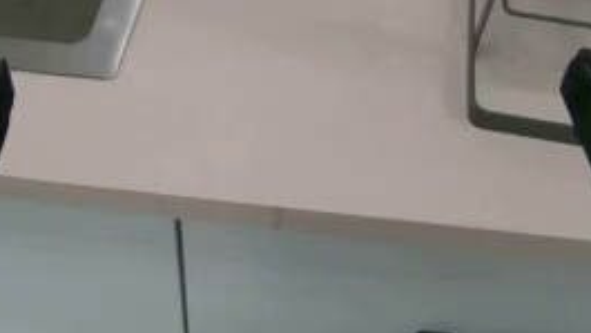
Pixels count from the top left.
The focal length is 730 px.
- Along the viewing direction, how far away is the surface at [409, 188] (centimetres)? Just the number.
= 36.9
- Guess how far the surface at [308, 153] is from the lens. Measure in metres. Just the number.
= 0.376
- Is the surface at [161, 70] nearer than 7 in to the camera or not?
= No.
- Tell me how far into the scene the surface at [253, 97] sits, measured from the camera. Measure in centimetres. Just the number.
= 39.7
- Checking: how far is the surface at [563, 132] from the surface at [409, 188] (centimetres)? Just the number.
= 9.4
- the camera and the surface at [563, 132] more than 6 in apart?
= Yes.
